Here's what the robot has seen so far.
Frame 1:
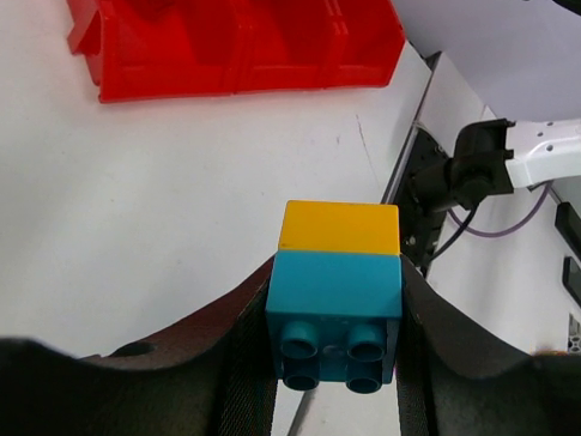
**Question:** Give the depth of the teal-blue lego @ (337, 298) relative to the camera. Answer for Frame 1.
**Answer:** 10.8 centimetres

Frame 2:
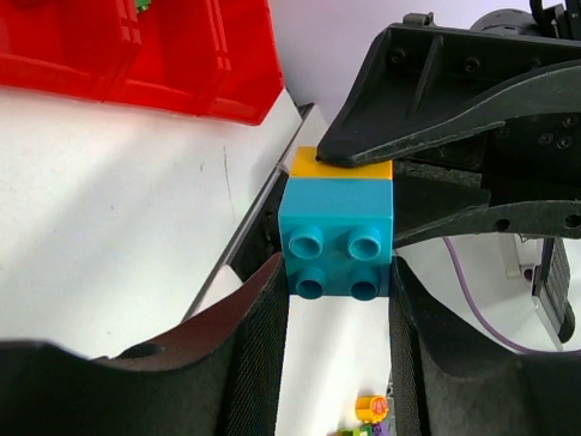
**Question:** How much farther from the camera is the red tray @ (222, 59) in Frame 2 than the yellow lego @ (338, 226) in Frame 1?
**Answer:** 38.9 centimetres

